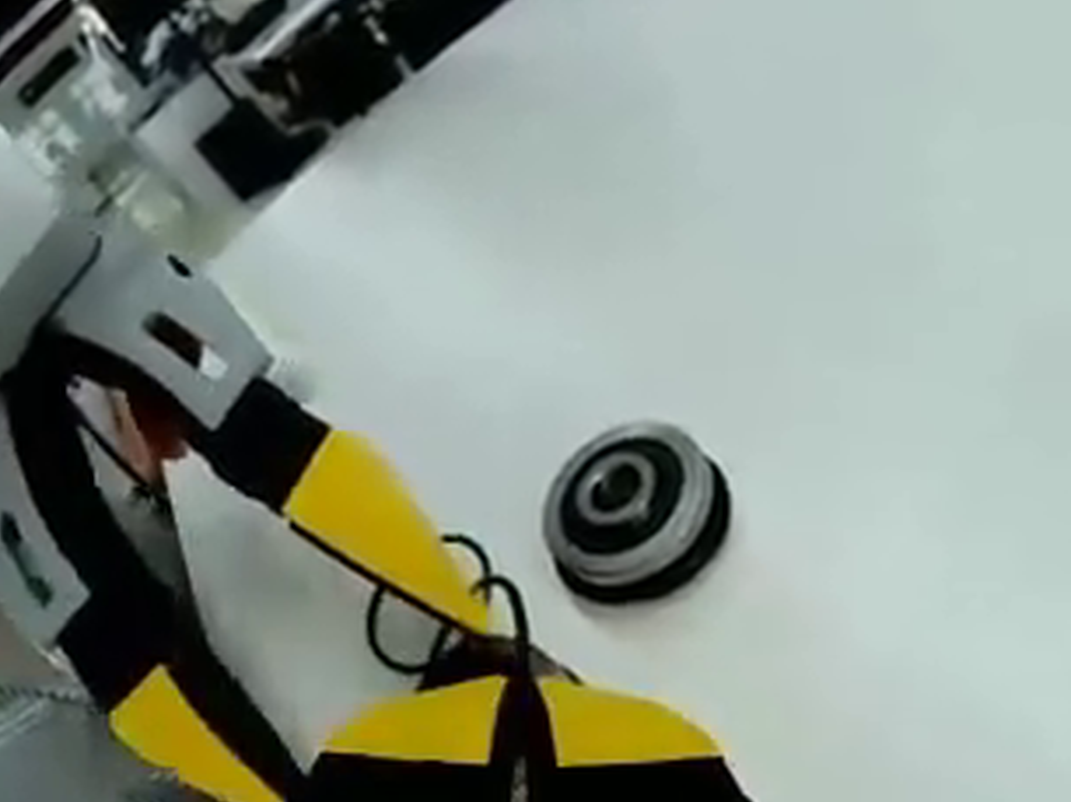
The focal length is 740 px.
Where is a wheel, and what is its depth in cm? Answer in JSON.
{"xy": [635, 506], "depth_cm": 15.7}
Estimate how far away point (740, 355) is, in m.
0.198
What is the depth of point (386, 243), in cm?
38.5
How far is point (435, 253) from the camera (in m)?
0.343
